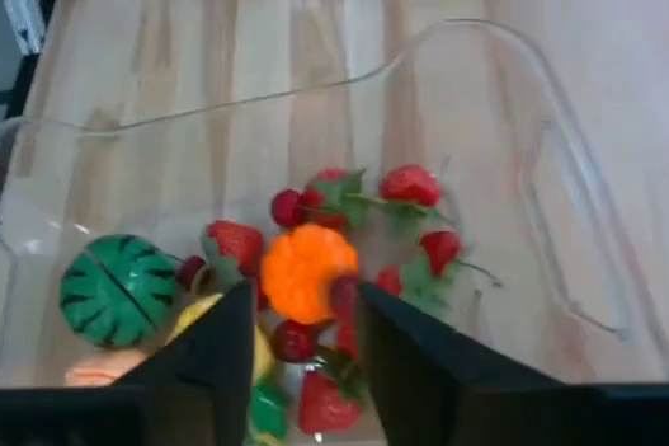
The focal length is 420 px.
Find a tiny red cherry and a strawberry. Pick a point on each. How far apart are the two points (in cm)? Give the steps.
Tiny red cherry: pixel (292, 338), depth: about 21.0 cm
Strawberry: pixel (408, 184), depth: about 22.0 cm
Difference in the image plane: about 10.0 cm
Depth difference = 22.0 - 21.0 = 1.0 cm
Distance = sqrt(difference in the image plane^2 + depth difference^2) = sqrt(10.0^2 + 1.0^2) = 10.0 cm
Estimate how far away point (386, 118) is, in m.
0.28
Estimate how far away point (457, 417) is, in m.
0.06
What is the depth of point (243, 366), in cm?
7.8
